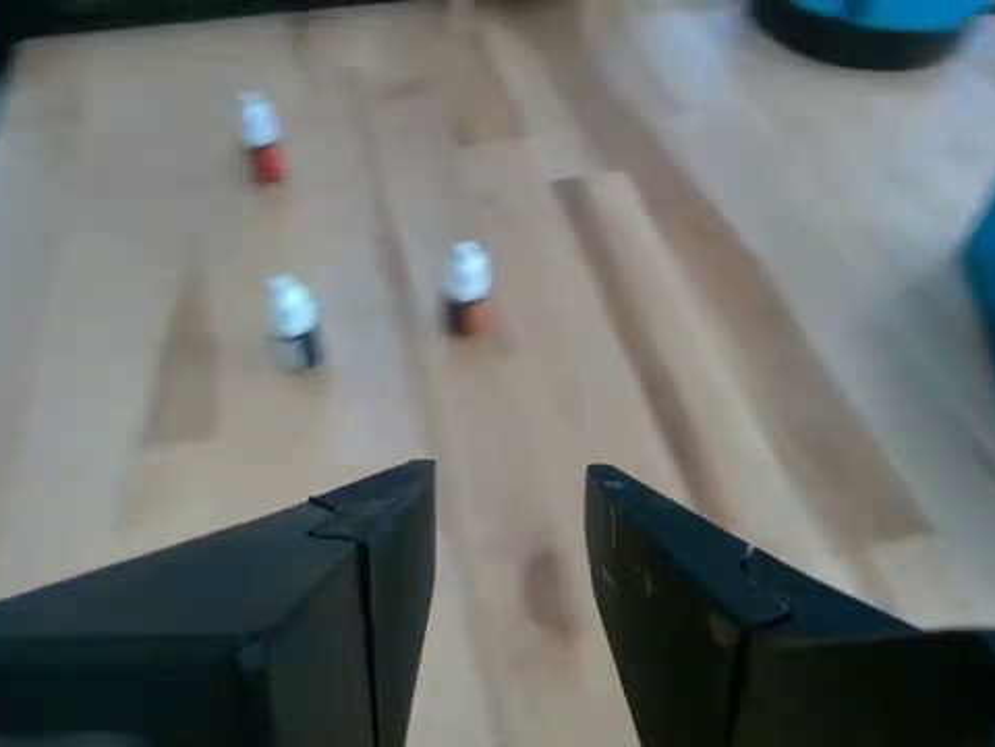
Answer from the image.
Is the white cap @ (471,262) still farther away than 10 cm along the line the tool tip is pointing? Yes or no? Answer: yes
